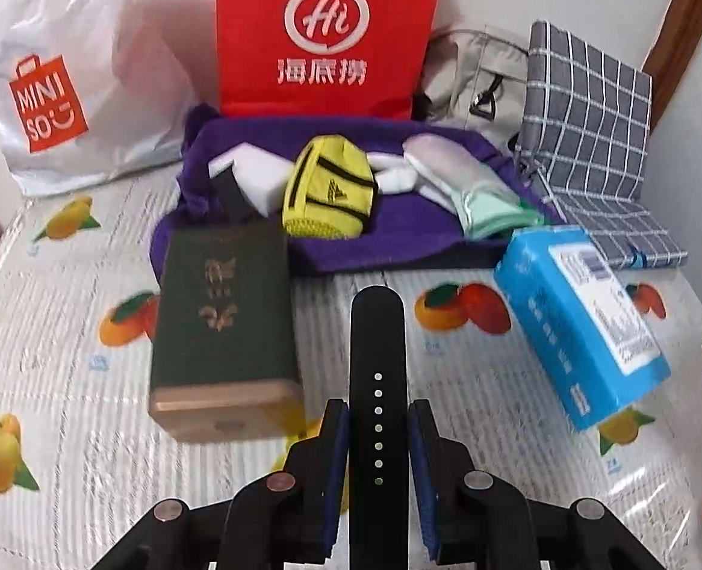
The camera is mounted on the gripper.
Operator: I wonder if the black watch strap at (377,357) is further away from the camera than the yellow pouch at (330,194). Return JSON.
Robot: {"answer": false}
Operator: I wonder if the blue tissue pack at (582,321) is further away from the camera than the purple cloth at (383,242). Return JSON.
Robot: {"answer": false}
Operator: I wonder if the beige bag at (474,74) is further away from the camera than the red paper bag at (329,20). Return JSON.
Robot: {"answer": true}
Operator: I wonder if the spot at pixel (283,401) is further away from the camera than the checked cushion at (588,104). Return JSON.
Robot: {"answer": false}
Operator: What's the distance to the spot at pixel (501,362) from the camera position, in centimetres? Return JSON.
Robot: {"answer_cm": 26.0}
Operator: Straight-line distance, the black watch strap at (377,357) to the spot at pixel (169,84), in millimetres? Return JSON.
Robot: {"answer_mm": 363}
